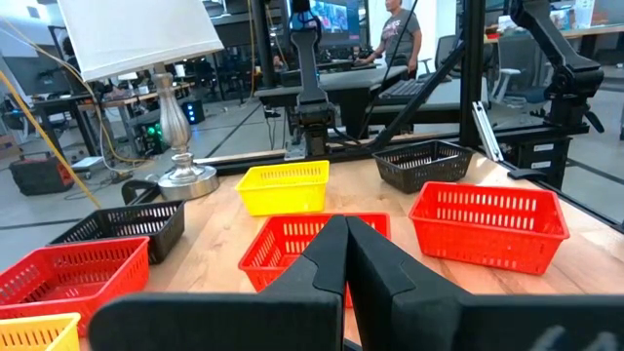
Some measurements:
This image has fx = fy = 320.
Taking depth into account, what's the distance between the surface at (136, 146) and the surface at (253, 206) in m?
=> In the real scene, the surface at (136, 146) and the surface at (253, 206) are separated by 3.796 m, point to point.
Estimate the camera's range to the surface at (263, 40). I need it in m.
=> The surface at (263, 40) sits 1.076 m from the camera.
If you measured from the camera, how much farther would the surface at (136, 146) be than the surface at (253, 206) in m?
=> Along the optical axis, the surface at (136, 146) lies beyond the surface at (253, 206) by 3.192 m.
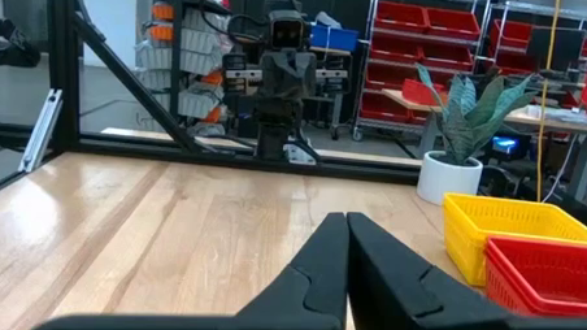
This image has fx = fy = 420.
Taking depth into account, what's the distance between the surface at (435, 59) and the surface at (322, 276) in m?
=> In the real scene, the surface at (435, 59) and the surface at (322, 276) are separated by 4.479 m, point to point.
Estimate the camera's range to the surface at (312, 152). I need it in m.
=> The surface at (312, 152) sits 0.801 m from the camera.
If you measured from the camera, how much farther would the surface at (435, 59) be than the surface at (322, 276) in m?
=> Along the optical axis, the surface at (435, 59) lies beyond the surface at (322, 276) by 4.108 m.
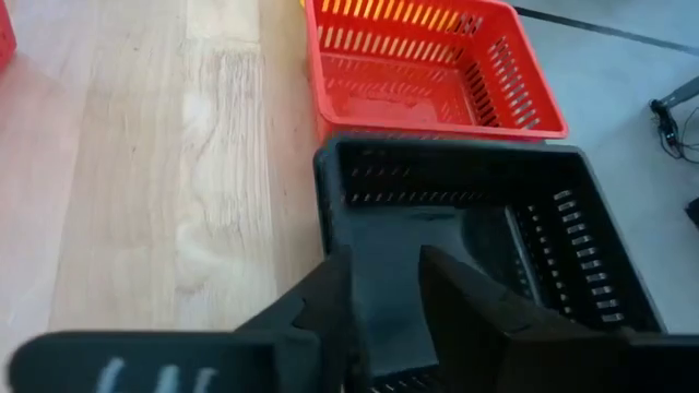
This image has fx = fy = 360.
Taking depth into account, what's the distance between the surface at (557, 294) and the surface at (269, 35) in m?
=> In the real scene, the surface at (557, 294) and the surface at (269, 35) are separated by 0.244 m, point to point.
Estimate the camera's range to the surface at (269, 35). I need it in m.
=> The surface at (269, 35) sits 0.243 m from the camera.
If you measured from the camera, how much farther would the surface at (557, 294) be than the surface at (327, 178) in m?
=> Along the optical axis, the surface at (557, 294) lies beyond the surface at (327, 178) by 0.054 m.
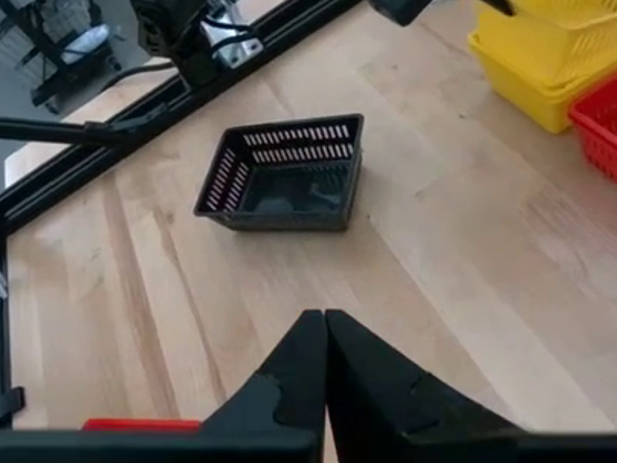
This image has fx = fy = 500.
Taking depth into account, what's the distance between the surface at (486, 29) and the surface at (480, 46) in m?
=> In the real scene, the surface at (486, 29) and the surface at (480, 46) are separated by 0.015 m, point to point.
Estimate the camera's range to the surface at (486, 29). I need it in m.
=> The surface at (486, 29) sits 0.435 m from the camera.
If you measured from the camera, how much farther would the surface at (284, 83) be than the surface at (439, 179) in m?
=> Along the optical axis, the surface at (284, 83) lies beyond the surface at (439, 179) by 0.155 m.
